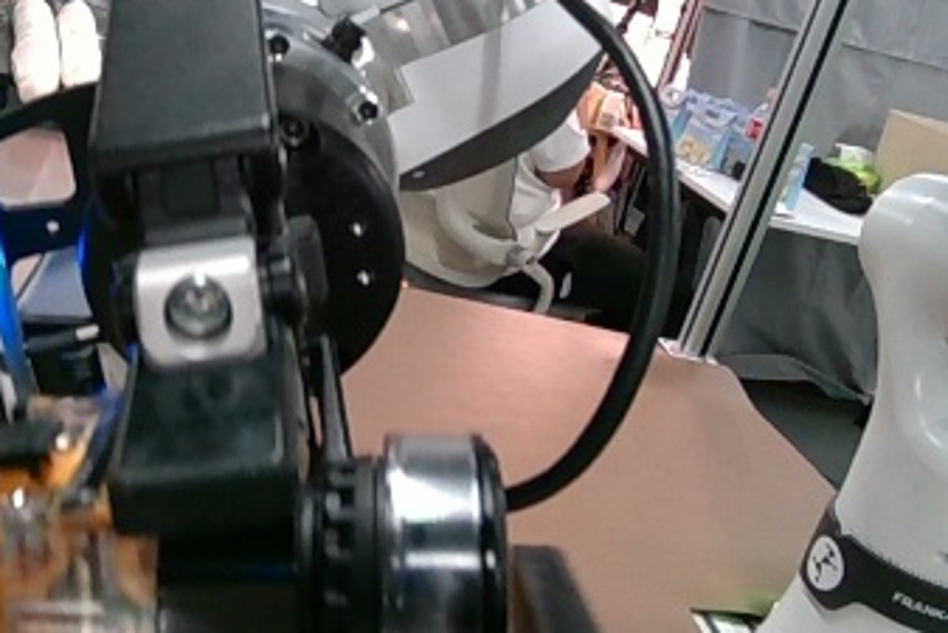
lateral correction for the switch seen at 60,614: Left.
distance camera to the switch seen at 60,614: 139 millimeters.
